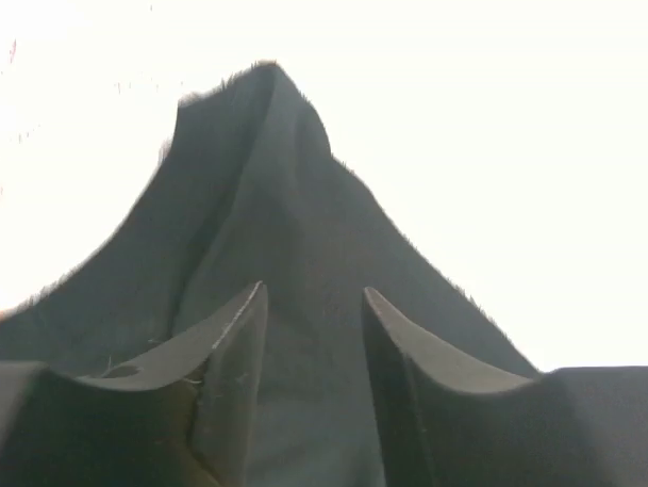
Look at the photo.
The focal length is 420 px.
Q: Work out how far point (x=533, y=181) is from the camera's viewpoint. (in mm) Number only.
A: 244
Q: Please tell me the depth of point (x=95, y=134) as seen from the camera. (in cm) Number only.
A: 16.6
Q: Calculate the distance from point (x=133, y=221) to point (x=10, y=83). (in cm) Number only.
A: 6.7
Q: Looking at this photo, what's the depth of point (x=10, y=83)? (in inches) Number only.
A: 6.0
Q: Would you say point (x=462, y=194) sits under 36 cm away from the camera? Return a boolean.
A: true
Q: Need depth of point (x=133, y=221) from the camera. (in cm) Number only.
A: 18.0
